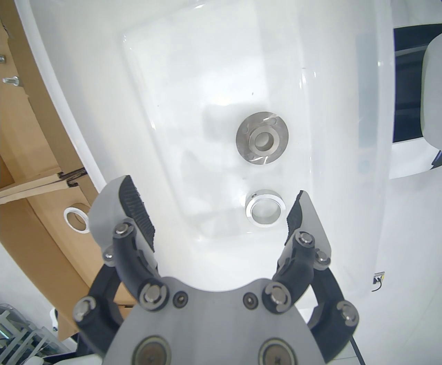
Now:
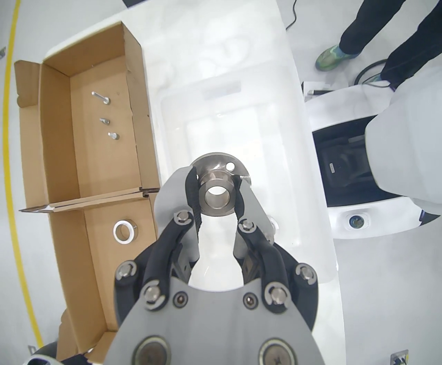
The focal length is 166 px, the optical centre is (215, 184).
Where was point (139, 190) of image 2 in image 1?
[60, 177]
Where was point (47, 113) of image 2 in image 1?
out of view
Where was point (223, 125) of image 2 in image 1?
[191, 31]
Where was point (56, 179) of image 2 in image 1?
out of view
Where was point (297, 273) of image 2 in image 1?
on the gripper
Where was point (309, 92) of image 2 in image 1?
out of view
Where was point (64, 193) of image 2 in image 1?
out of view
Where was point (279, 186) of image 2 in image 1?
[291, 146]
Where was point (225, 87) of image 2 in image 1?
out of view
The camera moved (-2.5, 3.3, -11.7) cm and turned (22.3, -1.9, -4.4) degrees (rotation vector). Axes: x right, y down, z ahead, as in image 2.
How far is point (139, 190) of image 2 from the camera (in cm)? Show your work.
Same point in image 1: (60, 177)
Lens distortion: too large to triangulate
Depth by eye ~ 26.9 cm
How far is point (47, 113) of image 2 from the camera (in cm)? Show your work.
Same point in image 1: out of view, so can't triangulate
Depth by eye ~ 32.8 cm
